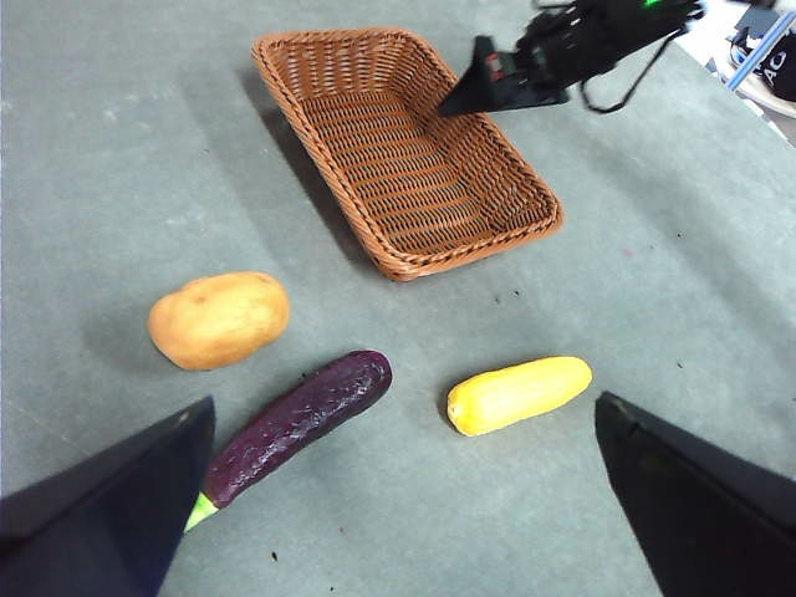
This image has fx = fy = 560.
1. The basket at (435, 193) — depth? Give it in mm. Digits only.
561
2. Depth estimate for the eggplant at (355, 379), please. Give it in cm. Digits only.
38.0
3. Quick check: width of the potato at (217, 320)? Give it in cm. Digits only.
6.0
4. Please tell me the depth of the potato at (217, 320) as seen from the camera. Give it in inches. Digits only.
14.2
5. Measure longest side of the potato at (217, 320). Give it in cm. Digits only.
9.0
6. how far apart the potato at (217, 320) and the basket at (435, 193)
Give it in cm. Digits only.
27.8
